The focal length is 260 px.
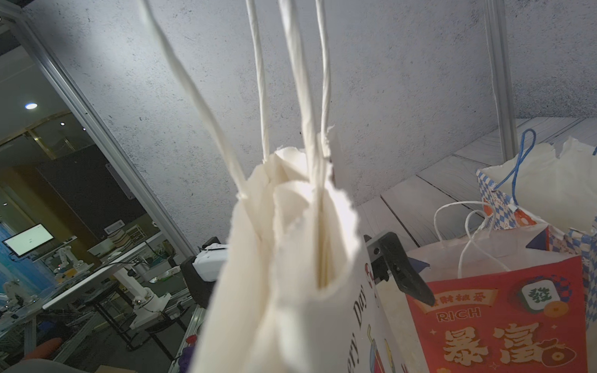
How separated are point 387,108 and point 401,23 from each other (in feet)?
0.586

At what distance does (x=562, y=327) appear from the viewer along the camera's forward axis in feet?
0.932

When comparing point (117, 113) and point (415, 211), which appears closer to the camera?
point (117, 113)

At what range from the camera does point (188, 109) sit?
2.120 ft

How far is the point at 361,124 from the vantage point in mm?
691

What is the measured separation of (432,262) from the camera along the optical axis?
0.358 meters

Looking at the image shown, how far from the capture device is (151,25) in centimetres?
58.7

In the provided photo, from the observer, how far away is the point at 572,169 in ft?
1.442

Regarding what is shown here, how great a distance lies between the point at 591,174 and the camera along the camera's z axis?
0.398 metres

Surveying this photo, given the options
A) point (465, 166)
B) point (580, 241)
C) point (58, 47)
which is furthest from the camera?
point (465, 166)

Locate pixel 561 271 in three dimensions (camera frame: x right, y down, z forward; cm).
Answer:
(31.2, 9.3, 26.6)

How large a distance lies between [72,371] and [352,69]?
4.687 feet

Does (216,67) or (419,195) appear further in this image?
(419,195)

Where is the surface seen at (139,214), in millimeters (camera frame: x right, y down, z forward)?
(-463, 84, 794)

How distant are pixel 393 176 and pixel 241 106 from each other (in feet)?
1.475

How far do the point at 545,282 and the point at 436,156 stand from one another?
503 millimetres

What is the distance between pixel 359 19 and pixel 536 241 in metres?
0.564

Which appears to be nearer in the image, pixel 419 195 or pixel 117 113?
pixel 117 113

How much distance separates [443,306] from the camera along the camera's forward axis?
1.083ft

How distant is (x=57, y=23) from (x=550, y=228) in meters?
0.933

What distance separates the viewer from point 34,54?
1.937 ft

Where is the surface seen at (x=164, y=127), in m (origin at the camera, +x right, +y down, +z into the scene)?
(-0.311, -0.124, 0.653)

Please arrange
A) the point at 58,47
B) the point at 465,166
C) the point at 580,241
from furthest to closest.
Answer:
the point at 465,166 → the point at 58,47 → the point at 580,241
